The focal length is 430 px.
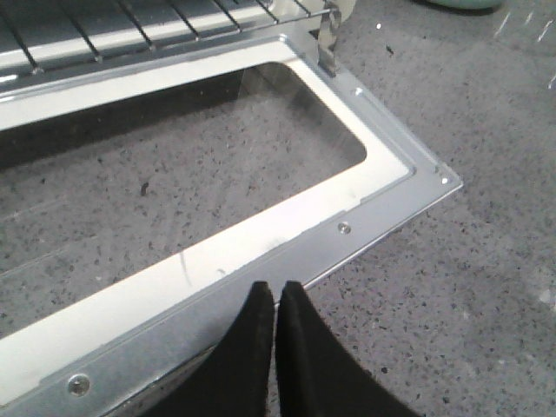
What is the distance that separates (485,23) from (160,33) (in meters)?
0.34

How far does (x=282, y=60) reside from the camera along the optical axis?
262 millimetres

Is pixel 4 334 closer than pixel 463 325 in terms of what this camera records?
Yes

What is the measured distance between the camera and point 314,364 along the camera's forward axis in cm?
7.4

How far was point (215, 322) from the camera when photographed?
154 millimetres

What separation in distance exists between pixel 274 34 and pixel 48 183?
0.16 m

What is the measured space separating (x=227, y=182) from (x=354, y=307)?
0.09m

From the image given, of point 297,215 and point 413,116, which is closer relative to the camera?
point 297,215

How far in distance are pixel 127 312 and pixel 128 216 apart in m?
0.07

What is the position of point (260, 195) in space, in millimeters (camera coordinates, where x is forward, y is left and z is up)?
(237, 10, -3)

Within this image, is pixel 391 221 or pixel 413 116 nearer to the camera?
pixel 391 221

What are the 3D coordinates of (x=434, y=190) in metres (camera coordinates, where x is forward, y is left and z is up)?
(0.214, -0.078, 0.000)

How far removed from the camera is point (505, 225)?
26.0 centimetres

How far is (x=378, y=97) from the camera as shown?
0.32 metres

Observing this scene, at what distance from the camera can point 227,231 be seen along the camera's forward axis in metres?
0.19

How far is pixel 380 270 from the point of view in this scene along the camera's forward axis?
22.2 cm

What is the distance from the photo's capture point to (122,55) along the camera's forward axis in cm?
23.4

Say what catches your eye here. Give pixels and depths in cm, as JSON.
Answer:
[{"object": "open door", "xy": [261, 243], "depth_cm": 18.2}]
